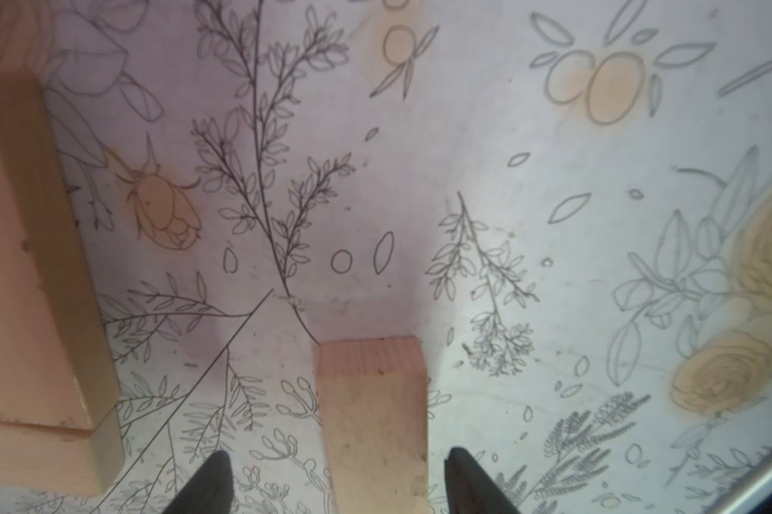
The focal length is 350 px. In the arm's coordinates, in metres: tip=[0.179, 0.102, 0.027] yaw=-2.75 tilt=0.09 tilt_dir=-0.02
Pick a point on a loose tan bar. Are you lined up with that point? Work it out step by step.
Loose tan bar: pixel (374, 425)
Where the gripper would land: (342, 455)
Gap right in the image: about 0.010 m
Gap up in the image: about 0.010 m
Image right, in the arm's axes = (cos(yaw), sin(yaw)) = (cos(-2.75), sin(-2.75)) = (-0.924, -0.382)
Image up, in the arm's axes = (-sin(yaw), cos(yaw)) = (0.382, -0.924)
Move = gap right * image right + gap up * image up = 0.010 * (-0.924, -0.382) + 0.010 * (0.382, -0.924) = (-0.005, -0.013) m
Target = tip + move = (0.179, 0.102) + (-0.005, -0.013) = (0.174, 0.089) m
Length of the move = sqrt((-0.005)^2 + (-0.013)^2) = 0.014 m
Lined up (within 0.02 m)? 0.014 < 0.02, so yes
